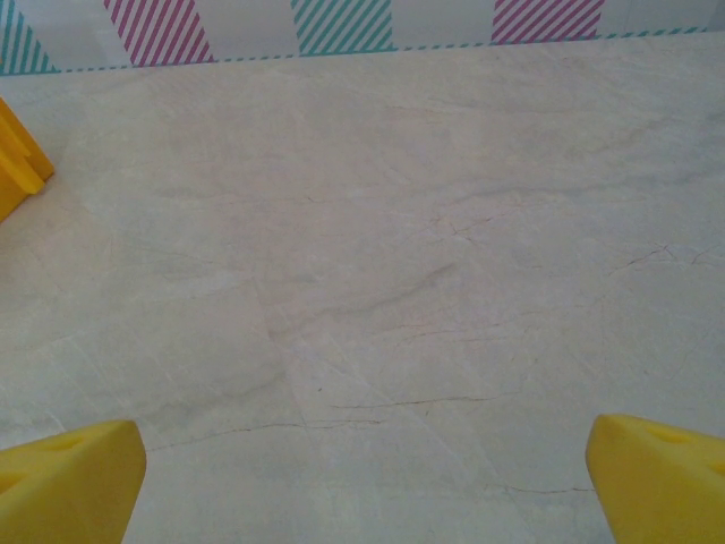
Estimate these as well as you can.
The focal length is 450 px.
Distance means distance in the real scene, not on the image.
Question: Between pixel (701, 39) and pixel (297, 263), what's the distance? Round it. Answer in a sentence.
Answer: Measured in 3D, the distance from pixel (701, 39) to pixel (297, 263) is 37cm.

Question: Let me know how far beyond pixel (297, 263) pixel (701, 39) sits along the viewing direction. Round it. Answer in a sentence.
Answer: The distance from the camera to pixel (701, 39) exceeds that to pixel (297, 263) by 12cm.

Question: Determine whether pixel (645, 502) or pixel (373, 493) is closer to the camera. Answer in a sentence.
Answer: The nearer to the camera, of pixel (645, 502) and pixel (373, 493), is pixel (645, 502).

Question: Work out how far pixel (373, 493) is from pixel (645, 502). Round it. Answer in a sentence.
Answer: From pixel (373, 493) to pixel (645, 502) it is 10cm.

